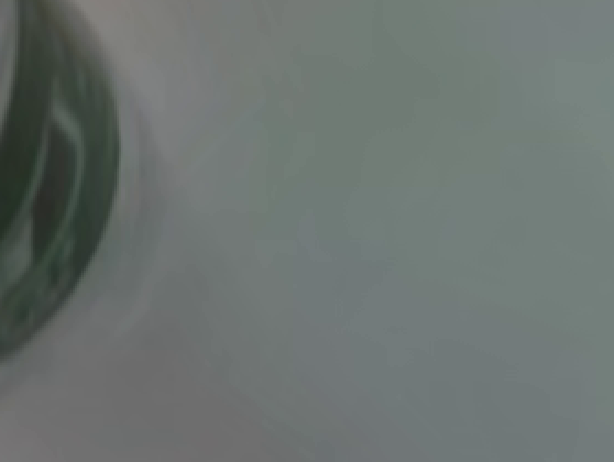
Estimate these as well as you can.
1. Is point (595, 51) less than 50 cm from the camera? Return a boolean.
true
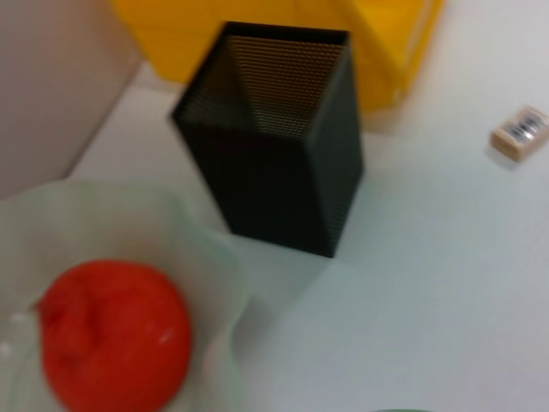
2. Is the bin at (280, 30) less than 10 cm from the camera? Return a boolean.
false
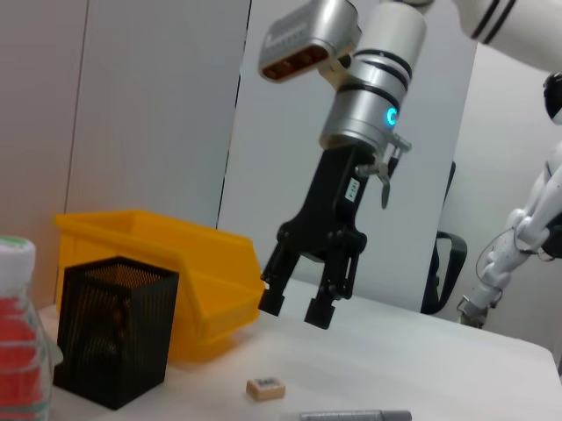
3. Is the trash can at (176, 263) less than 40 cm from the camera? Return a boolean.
false
